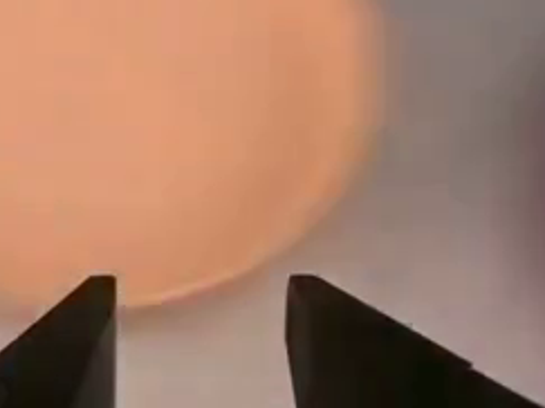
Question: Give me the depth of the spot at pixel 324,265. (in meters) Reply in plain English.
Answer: From the lens, the spot at pixel 324,265 is about 0.242 m away.

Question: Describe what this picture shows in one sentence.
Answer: A blurry close-up from a gripper's camera shows part of a round, orange, plate-like object on a pale surface, with two dark gripper fingers at the bottom.

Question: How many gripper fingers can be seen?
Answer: Two gripper fingers can be seen.

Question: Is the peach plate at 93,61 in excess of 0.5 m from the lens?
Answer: No

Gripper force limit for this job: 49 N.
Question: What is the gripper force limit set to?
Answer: It is set to 49 N.

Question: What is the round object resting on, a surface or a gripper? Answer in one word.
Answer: Surface

